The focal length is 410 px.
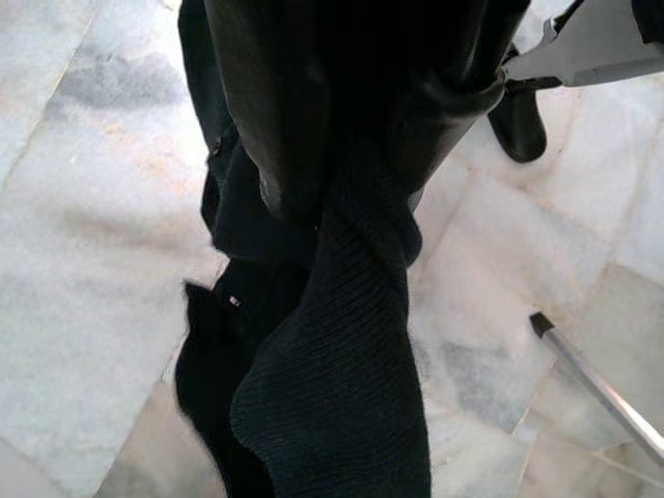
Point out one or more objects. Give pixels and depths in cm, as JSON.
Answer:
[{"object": "black garment", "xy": [333, 394], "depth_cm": 7.0}]

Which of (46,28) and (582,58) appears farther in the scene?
(46,28)

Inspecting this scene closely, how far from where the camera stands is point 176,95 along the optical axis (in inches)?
23.84

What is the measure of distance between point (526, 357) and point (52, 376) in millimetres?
756

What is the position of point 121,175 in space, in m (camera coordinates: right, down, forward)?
(-0.312, -0.119, 0.605)

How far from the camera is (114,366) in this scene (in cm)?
62.7

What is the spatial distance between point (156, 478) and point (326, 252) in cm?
73.6

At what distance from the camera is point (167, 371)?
63.3cm

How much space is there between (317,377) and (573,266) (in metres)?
0.736

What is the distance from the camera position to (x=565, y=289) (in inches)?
27.03

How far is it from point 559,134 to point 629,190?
0.514 feet

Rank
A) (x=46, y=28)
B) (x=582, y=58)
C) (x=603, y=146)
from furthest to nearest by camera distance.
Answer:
(x=603, y=146), (x=46, y=28), (x=582, y=58)

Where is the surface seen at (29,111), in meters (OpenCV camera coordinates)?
(-0.441, -0.210, 0.592)

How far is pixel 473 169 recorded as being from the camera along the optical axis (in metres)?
0.655

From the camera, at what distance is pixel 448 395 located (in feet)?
2.240

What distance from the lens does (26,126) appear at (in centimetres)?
59.5

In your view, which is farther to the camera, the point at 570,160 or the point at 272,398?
the point at 570,160

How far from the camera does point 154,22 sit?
59.1cm
